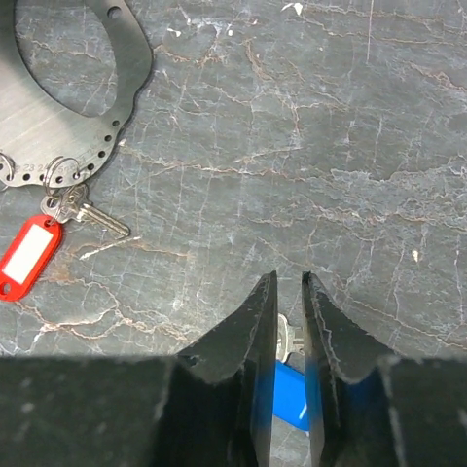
1. Drag the red key at pixel x=33, y=247 horizontally toward the nearest side edge of the frame. Which of its sides is at the back, left or right?
right
2. Project the centers of the tiny blue-headed key at pixel x=288, y=389 and the red key at pixel x=33, y=247 onto the image's horizontal axis. Which end of the resulting interval, right or left, comes from the red key at pixel x=33, y=247?
left
3. If pixel rows were numbered from the bottom of the photo upward, which of the tiny blue-headed key at pixel x=288, y=389 or the red key at pixel x=33, y=247 would sit on a higher-numbered row?
the red key
